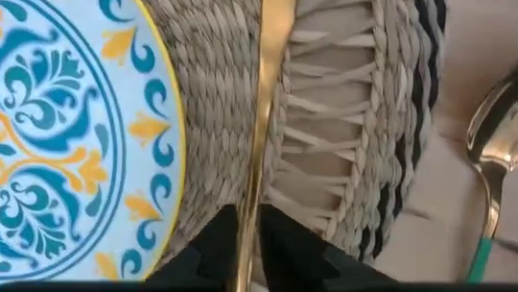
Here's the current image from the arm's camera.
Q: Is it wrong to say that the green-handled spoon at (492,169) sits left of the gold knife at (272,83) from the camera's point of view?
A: Yes.
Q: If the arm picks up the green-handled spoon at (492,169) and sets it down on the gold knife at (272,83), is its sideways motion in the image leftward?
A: Yes.
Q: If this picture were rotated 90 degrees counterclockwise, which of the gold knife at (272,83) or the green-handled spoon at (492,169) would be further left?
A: The gold knife.
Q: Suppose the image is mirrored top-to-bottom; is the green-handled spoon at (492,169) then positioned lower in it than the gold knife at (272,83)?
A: No.
